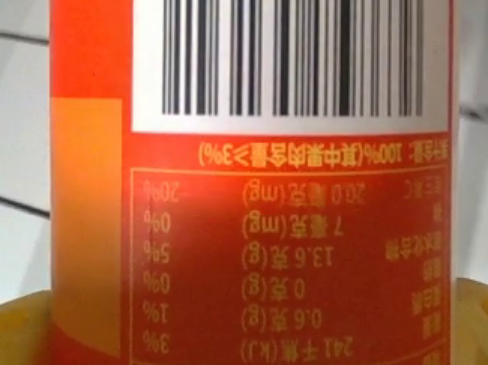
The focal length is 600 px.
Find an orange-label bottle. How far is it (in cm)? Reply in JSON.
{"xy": [254, 105], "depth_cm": 6.0}
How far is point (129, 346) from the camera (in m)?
0.06
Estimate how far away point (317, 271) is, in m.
0.06
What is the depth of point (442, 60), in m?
0.07
